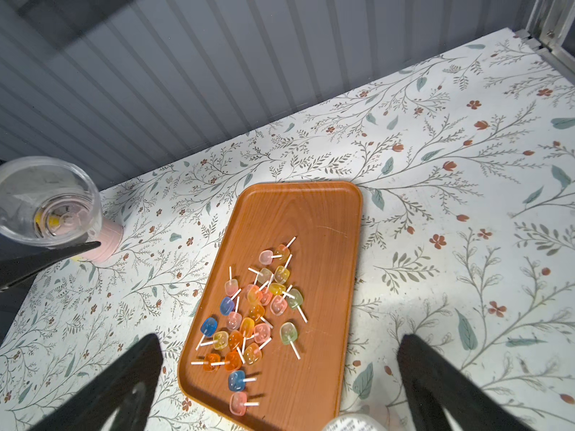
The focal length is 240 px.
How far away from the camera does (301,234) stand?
0.364 m

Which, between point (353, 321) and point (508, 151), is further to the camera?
point (508, 151)

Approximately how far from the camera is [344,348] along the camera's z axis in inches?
10.53

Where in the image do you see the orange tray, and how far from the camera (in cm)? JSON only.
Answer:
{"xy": [303, 216], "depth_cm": 37.8}

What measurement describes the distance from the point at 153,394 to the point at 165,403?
319 millimetres

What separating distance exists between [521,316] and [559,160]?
0.179m

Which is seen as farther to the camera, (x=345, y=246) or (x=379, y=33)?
(x=379, y=33)

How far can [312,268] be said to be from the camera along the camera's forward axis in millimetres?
332

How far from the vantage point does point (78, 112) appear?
0.512 metres

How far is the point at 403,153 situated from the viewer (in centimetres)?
36.4

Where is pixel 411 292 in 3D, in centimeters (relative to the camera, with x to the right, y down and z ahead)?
(14.0, 8.1, 27.7)

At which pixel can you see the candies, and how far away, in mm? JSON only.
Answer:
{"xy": [252, 318], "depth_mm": 331}

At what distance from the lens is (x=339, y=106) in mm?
469

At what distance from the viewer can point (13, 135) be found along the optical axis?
1.810ft

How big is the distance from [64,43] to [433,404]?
2.086ft

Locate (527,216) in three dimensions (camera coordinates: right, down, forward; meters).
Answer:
(0.260, 0.000, 0.267)

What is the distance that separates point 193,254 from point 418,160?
39.6 centimetres

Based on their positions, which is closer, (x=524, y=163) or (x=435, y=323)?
(x=435, y=323)

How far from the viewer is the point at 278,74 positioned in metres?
0.459
